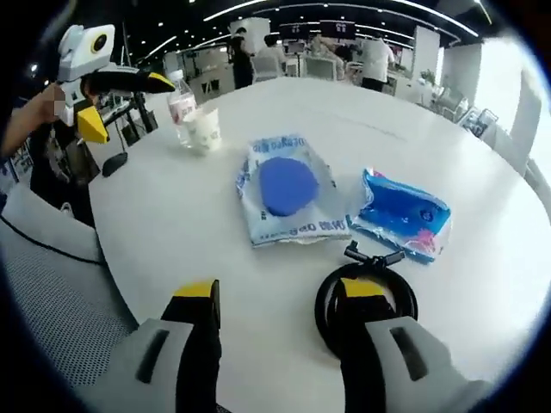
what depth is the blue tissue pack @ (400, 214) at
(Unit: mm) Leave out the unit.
190

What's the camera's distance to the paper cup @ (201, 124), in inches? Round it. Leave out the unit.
11

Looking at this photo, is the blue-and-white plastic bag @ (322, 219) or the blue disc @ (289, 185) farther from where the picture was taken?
blue disc

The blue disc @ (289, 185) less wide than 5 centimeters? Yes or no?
No.

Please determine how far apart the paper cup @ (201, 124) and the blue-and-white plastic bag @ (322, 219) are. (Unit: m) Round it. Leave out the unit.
0.25

